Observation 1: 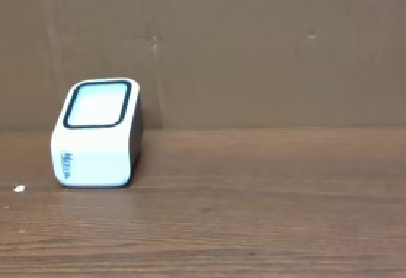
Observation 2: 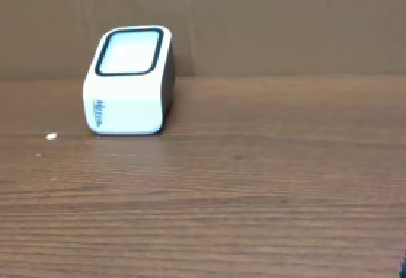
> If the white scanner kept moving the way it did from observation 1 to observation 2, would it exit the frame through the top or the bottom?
The top
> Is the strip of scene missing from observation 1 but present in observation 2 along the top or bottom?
Bottom
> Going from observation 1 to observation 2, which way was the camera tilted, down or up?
Down
